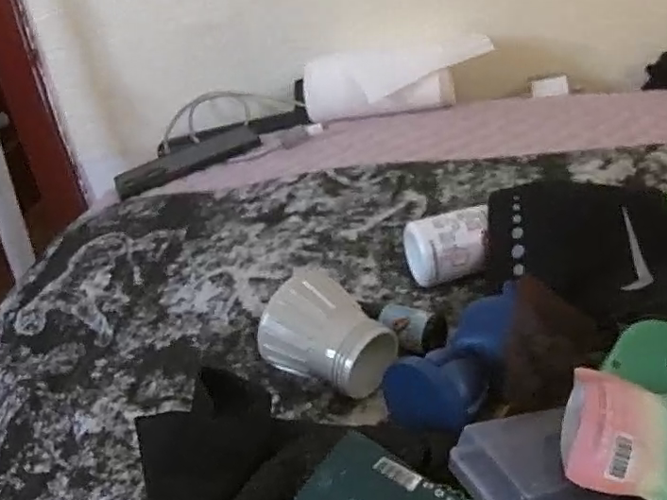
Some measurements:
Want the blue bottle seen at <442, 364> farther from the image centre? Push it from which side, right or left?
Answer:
left
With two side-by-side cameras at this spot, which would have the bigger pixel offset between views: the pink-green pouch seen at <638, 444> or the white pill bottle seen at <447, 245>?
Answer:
the pink-green pouch
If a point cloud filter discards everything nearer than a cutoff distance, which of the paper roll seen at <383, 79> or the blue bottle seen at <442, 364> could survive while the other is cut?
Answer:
the paper roll
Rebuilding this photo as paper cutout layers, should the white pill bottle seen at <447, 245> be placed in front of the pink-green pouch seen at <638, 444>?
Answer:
no
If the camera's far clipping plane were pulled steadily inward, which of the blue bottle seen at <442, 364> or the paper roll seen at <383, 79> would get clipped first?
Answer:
the paper roll
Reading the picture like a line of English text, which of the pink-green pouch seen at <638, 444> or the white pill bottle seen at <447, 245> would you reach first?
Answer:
the white pill bottle
